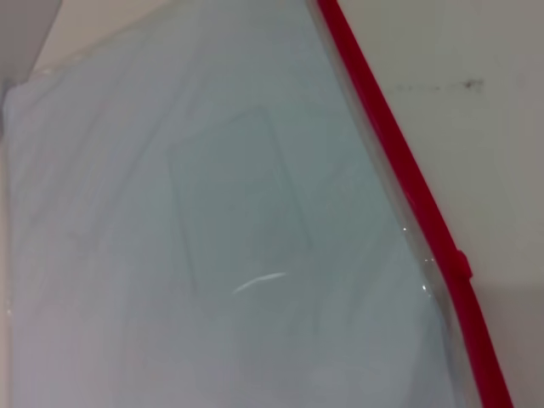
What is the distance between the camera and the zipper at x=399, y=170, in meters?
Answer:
0.234 meters
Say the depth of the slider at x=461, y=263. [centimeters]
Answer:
20.8 centimeters
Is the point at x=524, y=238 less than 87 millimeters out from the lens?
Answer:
Nope
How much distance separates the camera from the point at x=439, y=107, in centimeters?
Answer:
23.9 centimeters
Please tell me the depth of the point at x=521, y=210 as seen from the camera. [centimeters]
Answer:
20.8 centimeters
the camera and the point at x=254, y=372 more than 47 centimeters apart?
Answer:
Nope
